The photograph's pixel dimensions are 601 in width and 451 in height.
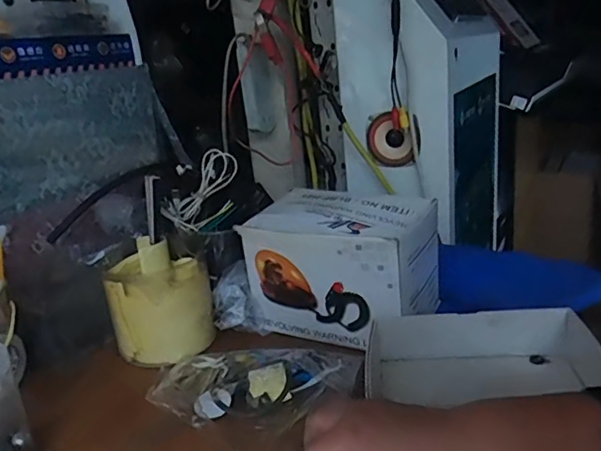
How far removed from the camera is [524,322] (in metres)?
0.545

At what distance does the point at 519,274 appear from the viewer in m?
0.644

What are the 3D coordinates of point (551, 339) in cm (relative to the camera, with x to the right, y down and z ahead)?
(25.7, 11.7, 54.2)

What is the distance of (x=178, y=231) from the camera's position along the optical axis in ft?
2.304

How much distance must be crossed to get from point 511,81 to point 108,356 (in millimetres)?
1010

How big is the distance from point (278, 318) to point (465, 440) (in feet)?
1.159

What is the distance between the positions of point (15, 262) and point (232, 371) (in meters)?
0.364

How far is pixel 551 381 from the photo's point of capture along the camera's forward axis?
546 millimetres

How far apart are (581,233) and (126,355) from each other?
1384 mm

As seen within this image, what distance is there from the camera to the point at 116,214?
76.1cm

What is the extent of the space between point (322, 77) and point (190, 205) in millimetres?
258

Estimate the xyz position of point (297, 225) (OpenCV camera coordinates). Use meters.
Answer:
(-0.004, 0.000, 0.606)

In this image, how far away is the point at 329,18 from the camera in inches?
30.32

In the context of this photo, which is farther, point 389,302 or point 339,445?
point 389,302

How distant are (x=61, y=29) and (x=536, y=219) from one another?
4.408 ft

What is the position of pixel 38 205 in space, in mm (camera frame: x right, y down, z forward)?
(-361, -27, 723)

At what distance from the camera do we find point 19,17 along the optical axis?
763 mm

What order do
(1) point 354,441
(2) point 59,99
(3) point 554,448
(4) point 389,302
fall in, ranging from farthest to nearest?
(2) point 59,99 → (4) point 389,302 → (1) point 354,441 → (3) point 554,448

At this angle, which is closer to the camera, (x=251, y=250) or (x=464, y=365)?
(x=464, y=365)

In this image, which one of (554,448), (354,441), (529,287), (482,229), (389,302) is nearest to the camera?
(554,448)

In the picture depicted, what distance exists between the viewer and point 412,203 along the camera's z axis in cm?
65.4

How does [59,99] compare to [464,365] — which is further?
[59,99]

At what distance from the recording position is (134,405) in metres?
0.562
